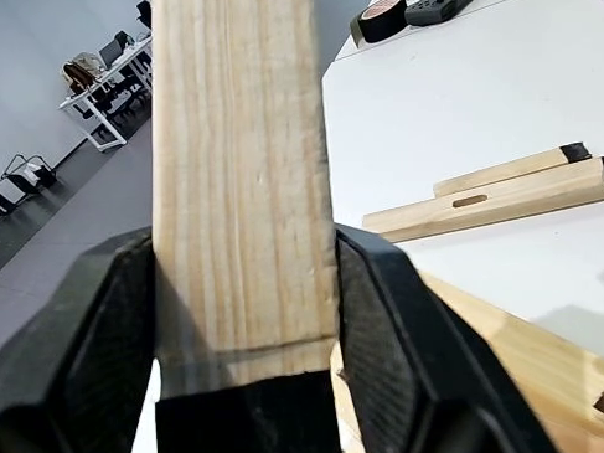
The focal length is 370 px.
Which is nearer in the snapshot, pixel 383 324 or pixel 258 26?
pixel 383 324

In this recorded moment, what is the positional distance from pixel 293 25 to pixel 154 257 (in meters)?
0.064

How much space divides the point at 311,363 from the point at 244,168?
0.045 metres

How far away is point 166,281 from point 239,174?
2.9cm

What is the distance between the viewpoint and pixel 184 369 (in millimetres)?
76

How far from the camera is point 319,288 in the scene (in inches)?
3.23

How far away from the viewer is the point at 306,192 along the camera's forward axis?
0.085m

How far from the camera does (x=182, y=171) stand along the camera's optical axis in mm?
83

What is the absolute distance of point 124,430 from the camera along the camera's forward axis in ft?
0.218

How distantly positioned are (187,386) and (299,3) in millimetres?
92

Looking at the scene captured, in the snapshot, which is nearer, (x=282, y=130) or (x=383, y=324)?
(x=383, y=324)

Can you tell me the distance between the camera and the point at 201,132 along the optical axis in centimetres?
8.5

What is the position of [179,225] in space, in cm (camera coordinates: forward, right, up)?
(8.1, -2.7, 0.0)

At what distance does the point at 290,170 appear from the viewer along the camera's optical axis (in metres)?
0.086

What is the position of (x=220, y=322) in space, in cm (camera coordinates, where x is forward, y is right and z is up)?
(7.8, -1.7, -2.0)

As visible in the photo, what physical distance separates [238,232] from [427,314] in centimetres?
4.2

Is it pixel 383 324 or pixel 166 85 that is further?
pixel 166 85

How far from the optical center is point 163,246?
0.080 meters

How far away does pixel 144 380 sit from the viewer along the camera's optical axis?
75 mm

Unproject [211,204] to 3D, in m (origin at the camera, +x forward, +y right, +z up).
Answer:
(0.083, -0.020, 0.005)

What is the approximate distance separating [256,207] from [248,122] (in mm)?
21
